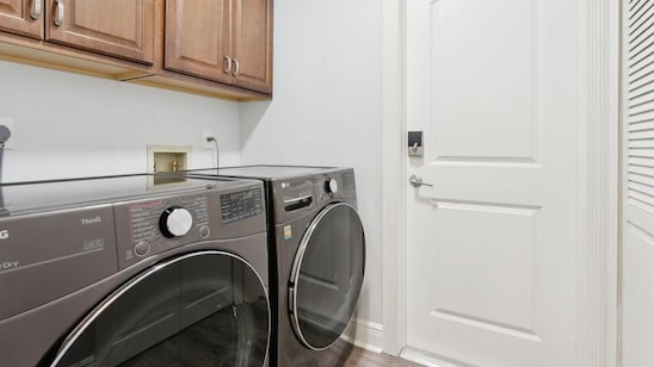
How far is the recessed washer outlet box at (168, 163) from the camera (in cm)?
171.1
